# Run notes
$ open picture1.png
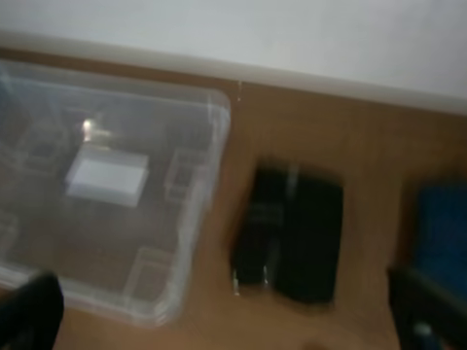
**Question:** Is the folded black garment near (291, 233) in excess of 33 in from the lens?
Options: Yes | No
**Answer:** No

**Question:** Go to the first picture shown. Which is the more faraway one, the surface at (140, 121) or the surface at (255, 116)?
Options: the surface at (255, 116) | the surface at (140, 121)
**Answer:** the surface at (255, 116)

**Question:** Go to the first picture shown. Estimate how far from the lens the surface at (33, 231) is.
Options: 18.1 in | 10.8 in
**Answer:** 18.1 in

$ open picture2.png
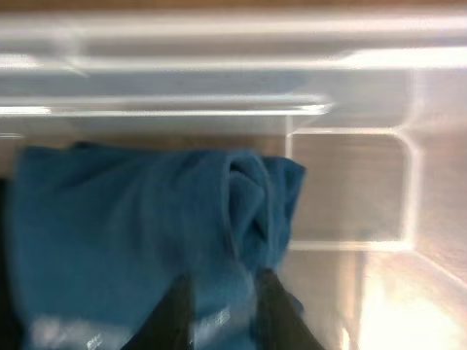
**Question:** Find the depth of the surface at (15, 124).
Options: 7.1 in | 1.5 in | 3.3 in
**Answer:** 7.1 in

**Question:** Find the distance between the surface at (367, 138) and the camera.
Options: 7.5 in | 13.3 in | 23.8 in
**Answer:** 7.5 in

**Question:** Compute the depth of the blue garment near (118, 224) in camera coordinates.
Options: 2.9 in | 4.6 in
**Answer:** 4.6 in

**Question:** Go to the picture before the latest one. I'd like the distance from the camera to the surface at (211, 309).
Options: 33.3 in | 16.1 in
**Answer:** 16.1 in

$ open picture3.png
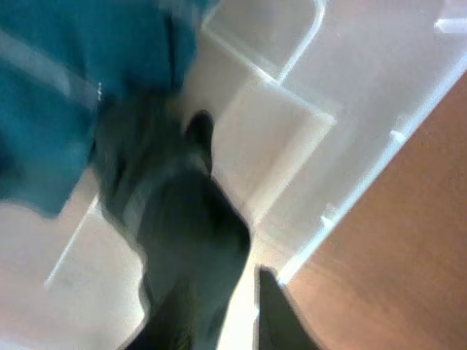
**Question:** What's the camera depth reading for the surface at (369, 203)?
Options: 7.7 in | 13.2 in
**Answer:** 13.2 in

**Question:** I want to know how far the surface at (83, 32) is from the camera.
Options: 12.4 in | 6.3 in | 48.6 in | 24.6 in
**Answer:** 6.3 in

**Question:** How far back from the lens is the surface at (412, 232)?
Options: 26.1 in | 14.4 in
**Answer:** 14.4 in

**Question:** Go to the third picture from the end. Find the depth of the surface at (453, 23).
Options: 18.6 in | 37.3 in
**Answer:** 18.6 in

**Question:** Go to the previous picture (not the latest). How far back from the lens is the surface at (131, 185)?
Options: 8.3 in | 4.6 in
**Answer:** 4.6 in

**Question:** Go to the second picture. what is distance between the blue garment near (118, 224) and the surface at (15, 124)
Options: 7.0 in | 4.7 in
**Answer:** 4.7 in

